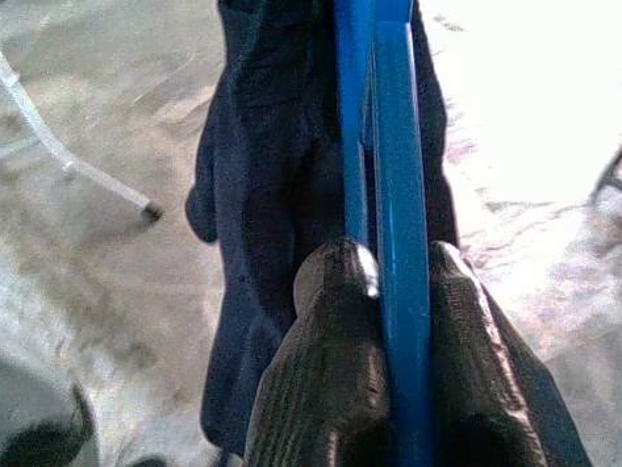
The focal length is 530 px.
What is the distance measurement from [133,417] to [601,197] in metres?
0.998

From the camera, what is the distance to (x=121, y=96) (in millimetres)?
1260

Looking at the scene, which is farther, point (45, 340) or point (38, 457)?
point (45, 340)

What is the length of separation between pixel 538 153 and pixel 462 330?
124.7 cm

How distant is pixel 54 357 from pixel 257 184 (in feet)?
2.568

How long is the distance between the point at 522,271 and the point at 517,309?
8.9 centimetres

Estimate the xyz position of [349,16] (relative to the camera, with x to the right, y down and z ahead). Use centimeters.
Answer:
(1.1, -5.9, 14.8)

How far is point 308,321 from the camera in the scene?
0.069 meters

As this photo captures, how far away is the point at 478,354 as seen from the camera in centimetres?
6.0

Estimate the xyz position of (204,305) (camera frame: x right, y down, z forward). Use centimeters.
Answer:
(-17.7, 12.1, 90.7)

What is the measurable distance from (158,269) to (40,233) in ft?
0.766

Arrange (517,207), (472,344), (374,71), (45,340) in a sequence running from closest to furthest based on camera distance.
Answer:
(472,344) → (374,71) → (45,340) → (517,207)

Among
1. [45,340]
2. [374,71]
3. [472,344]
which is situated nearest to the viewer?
[472,344]

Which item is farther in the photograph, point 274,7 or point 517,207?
point 517,207

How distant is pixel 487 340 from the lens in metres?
0.062

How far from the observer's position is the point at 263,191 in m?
0.192

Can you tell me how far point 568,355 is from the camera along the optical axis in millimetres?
861

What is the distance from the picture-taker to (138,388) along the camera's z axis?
815mm

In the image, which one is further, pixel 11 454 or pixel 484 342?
pixel 11 454

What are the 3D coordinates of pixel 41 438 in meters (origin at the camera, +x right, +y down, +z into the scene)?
(-0.209, 0.160, 0.428)

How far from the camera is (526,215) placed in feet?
3.483

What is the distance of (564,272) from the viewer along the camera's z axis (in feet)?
3.186

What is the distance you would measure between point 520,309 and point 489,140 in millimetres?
459
